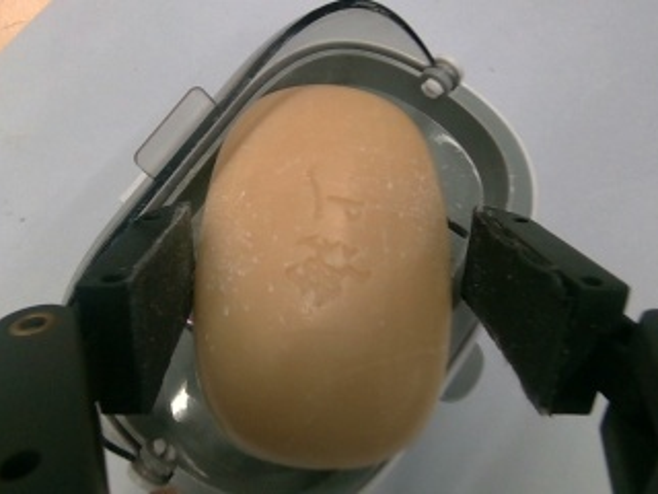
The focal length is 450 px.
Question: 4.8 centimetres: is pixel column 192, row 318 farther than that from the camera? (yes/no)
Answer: yes

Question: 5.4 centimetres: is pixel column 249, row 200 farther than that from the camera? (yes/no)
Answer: yes

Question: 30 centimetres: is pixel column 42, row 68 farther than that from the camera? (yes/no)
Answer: no

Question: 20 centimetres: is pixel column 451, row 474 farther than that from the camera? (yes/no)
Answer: no

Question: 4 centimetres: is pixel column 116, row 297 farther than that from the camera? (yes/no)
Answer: yes

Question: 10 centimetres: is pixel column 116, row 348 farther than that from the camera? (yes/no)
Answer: no

